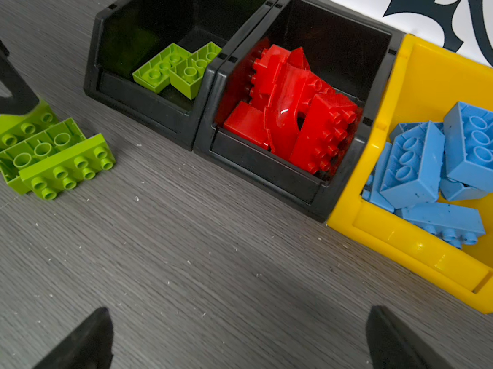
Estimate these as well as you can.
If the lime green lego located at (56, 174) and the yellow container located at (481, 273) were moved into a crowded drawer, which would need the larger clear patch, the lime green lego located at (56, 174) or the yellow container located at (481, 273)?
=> the yellow container
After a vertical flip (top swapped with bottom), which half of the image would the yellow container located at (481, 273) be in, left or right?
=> right
